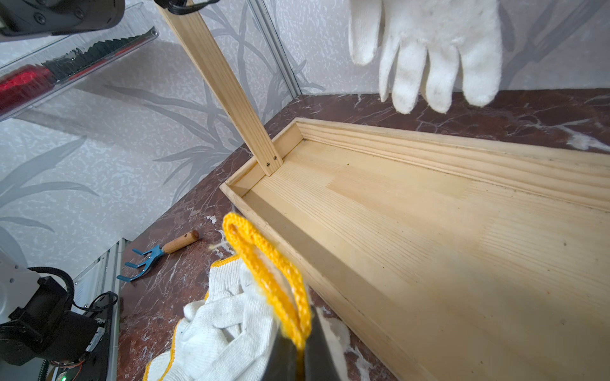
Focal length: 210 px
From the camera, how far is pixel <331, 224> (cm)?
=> 31.9 cm
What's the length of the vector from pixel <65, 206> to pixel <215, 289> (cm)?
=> 56.5 cm
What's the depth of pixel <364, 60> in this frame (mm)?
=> 203 mm
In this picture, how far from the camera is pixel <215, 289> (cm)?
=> 28.1 cm
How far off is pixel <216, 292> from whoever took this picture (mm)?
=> 275 mm
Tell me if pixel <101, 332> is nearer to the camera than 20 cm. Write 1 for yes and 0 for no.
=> 0
